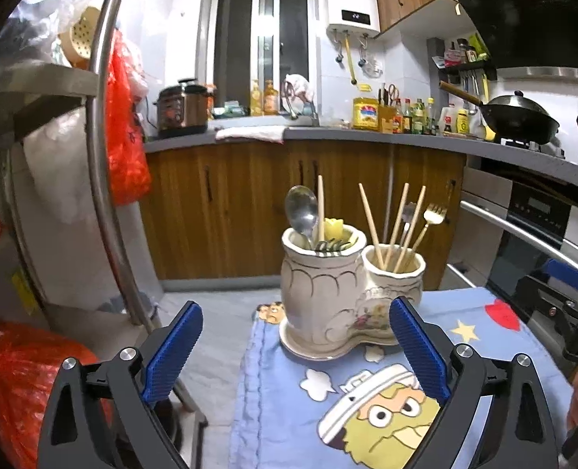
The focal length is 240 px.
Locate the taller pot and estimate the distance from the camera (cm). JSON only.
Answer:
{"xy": [316, 287], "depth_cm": 22.2}

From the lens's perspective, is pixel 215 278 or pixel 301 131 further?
pixel 215 278

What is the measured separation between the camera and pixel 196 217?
41.82 inches

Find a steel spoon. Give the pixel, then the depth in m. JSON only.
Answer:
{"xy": [302, 212], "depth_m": 0.258}

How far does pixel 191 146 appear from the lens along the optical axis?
0.935 metres

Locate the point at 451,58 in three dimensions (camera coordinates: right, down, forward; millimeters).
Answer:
(919, -1018, 876)

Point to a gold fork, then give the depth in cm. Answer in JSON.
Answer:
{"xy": [431, 220], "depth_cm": 27.2}

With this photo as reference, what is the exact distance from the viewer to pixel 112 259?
32.1 cm

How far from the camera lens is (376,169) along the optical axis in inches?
41.85

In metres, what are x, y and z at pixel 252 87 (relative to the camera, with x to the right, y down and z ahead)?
(-0.257, -1.001, 1.426)

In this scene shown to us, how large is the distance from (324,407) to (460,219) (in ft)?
2.305

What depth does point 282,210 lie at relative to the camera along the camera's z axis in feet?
3.593

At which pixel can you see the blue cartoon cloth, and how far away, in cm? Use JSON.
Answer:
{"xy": [320, 420], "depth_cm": 19.2}

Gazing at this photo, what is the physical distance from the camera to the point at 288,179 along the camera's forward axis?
1.043 metres

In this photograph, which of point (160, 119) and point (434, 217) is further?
point (160, 119)

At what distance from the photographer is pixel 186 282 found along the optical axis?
3.935 ft

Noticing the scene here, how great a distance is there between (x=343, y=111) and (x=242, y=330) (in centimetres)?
140.5

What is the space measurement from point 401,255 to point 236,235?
91.7 centimetres

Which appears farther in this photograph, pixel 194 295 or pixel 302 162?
pixel 194 295

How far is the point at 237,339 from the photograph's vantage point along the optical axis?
0.936 meters

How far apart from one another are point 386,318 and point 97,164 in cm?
44.7

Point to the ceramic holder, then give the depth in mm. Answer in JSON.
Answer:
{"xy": [336, 290], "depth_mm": 222}
